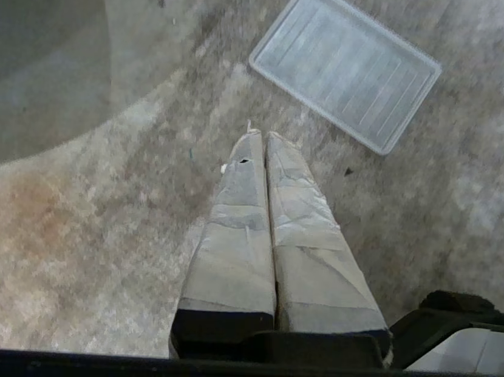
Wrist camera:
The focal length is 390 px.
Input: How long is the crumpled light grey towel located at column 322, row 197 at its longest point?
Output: I don't see any crumpled light grey towel in this image.
Input: Locate a flat ribbed lid with one point.
Output: column 347, row 65
